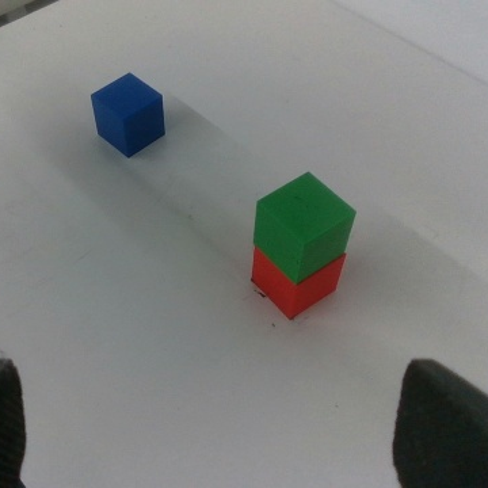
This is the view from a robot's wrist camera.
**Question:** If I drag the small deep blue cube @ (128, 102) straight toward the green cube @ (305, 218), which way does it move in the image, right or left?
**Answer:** right

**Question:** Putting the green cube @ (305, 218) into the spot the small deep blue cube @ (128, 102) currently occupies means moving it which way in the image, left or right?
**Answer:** left

